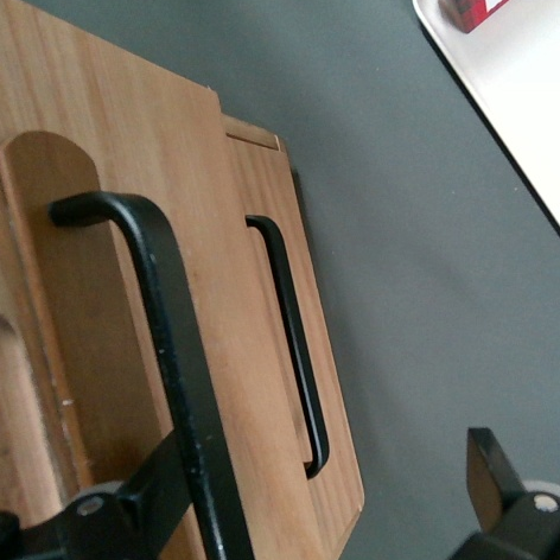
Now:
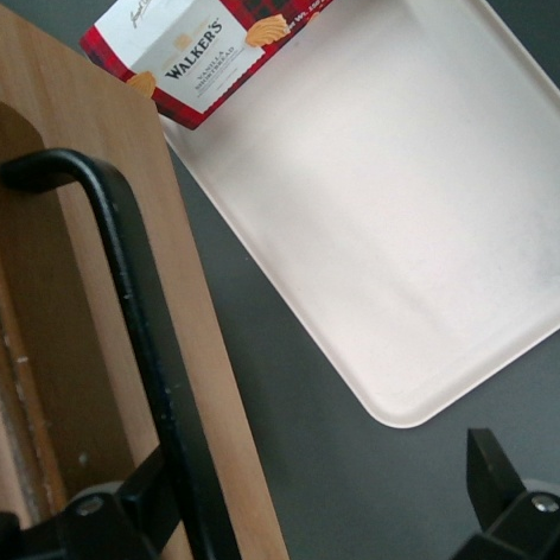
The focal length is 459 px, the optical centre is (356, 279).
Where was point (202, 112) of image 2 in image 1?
[488, 8]
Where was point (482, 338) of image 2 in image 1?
out of view
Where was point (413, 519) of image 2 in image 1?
out of view
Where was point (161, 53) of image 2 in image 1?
out of view
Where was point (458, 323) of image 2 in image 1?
out of view
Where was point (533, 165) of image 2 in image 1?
out of view
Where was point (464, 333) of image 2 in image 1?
out of view
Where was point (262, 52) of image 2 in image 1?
out of view
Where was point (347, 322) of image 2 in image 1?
out of view
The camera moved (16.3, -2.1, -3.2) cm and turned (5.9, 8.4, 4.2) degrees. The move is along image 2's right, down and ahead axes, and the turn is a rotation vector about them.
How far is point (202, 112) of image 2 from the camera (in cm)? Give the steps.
In image 1: (488, 8)
Lens distortion: small
Corrected for the turn = (488, 8) rotated by (-5.9, -8.4, -4.2) degrees = (396, 69)
Parallax in x = 396 - 202 = 194 px
Pixels from centre = 396 - 356 = 40 px
Depth = (focal length · move right - pixels from centre · move ahead) / parallax = (459 · 16.3 - 40 · (-3.2)) / 194 = (7481.7 - (-128)) / 194 = 7609.7 / 194 = 39.2 cm
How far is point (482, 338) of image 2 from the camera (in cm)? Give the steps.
In image 1: out of view, so can't triangulate
Depth ≈ 36.9 cm
